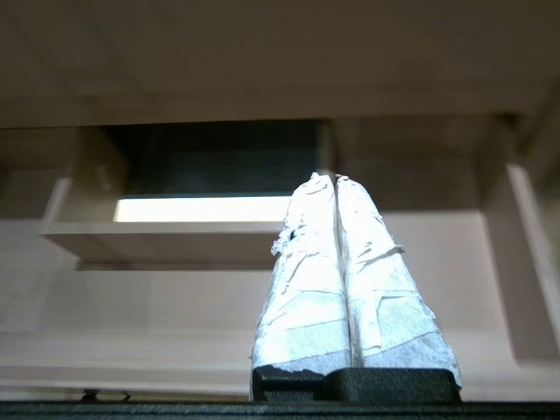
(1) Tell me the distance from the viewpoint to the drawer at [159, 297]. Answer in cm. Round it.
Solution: 58 centimeters
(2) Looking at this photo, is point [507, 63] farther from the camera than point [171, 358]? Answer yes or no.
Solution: no
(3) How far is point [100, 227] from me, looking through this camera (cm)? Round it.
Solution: 52 centimeters
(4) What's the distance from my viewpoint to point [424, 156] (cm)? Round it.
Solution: 60 centimeters
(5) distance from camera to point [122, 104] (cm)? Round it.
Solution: 49 centimeters
